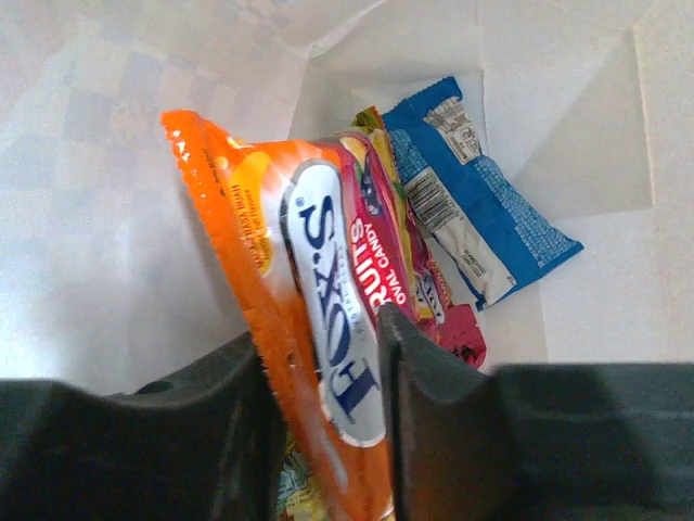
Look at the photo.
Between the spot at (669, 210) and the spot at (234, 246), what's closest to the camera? The spot at (234, 246).
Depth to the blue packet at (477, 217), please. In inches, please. 9.1in.
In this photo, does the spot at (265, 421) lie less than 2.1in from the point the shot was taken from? No.
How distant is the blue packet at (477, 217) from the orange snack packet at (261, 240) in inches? 6.2in.
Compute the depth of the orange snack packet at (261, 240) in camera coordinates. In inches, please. 4.0in.
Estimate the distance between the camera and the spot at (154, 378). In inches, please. 5.8in.
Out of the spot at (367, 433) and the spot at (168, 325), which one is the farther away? The spot at (168, 325).
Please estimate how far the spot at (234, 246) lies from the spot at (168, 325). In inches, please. 3.0in.
